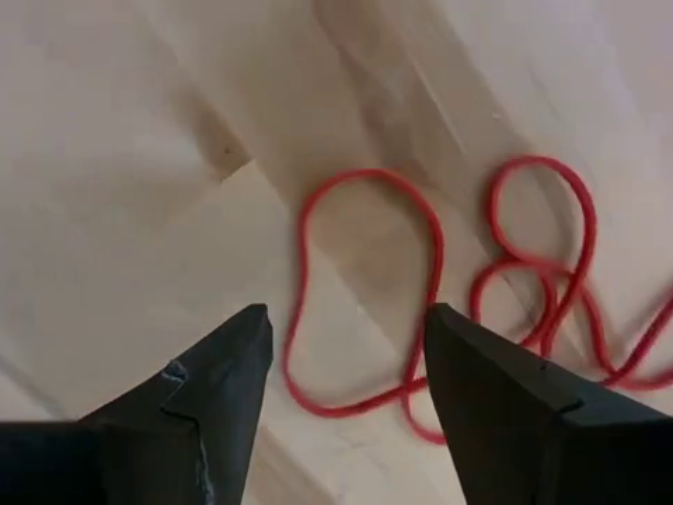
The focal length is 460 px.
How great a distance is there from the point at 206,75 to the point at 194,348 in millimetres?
65

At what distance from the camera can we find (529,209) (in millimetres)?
127

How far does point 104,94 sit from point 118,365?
0.07 m

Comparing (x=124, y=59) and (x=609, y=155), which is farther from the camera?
(x=609, y=155)

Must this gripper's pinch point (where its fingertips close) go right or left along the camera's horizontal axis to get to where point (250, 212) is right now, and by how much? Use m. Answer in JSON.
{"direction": "left", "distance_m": 0.026}

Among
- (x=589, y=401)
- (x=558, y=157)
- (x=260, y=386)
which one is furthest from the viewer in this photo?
(x=558, y=157)

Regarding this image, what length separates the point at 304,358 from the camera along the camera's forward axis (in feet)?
0.43

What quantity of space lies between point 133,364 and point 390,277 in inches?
2.94

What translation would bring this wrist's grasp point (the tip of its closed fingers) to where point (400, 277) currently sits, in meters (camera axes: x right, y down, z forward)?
(0.013, -0.011, 0.017)

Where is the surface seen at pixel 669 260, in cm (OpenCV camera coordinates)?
(9.7, 0.2, 13.7)

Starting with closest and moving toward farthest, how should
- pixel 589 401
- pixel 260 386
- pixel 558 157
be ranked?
pixel 589 401 < pixel 260 386 < pixel 558 157

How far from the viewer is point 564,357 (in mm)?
142

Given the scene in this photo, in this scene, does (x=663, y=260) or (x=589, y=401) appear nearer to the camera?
(x=589, y=401)

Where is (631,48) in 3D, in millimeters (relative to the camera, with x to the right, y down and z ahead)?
(74, -51, 118)

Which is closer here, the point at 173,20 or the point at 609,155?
the point at 173,20

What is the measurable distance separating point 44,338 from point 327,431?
0.276ft

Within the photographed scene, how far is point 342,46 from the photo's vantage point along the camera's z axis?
108 mm

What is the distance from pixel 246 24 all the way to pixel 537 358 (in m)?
0.09

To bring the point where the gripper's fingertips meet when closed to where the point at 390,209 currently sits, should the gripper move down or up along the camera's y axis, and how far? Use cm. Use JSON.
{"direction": "up", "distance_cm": 2.9}

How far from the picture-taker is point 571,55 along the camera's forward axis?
0.382 ft

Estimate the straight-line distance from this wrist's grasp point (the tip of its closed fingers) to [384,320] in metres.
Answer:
0.02

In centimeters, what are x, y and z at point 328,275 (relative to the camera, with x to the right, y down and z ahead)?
(-0.2, 0.6, 12.4)

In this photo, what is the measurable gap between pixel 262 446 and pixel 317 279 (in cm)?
5.5

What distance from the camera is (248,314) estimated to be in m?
0.10

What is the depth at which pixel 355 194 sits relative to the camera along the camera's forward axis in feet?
0.39

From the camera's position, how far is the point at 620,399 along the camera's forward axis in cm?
6.7

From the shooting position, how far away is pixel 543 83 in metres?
0.12
